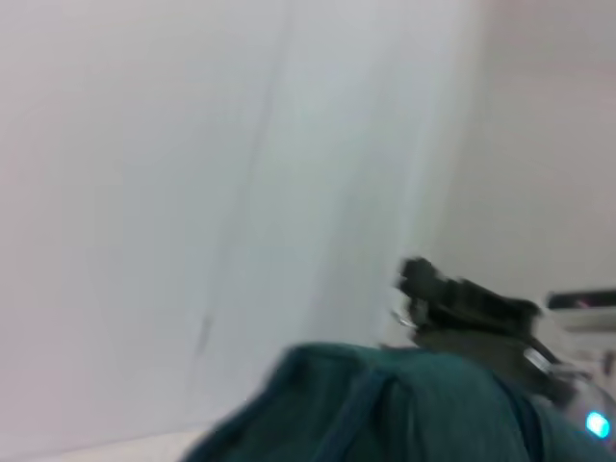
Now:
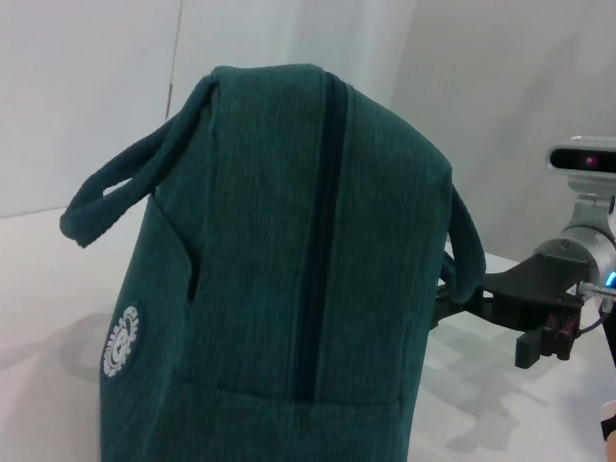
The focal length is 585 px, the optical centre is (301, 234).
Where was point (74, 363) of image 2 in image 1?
out of view
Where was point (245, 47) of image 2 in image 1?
[278, 276]
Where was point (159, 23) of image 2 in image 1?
[200, 253]
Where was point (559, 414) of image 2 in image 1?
out of view
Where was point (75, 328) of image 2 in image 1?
out of view
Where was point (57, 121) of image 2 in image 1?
[79, 349]
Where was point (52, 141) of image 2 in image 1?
[69, 369]
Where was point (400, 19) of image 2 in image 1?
[421, 253]
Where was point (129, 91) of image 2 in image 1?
[159, 318]
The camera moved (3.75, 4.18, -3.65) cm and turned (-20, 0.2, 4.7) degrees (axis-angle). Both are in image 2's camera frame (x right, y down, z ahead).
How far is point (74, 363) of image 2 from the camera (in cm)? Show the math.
Match in image 1: out of view, so can't triangulate
Depth by eye ≈ 37.3 cm
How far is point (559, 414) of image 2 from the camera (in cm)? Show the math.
Match in image 1: out of view, so can't triangulate
Depth by eye ≈ 44.5 cm
